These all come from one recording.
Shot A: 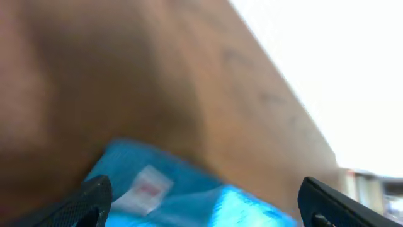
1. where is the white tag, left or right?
left
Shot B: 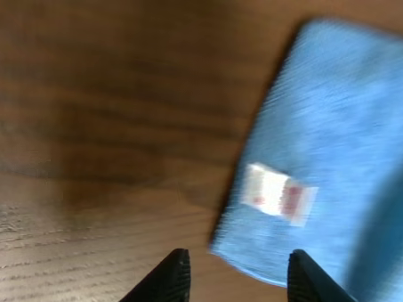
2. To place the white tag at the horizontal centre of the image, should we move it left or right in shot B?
left
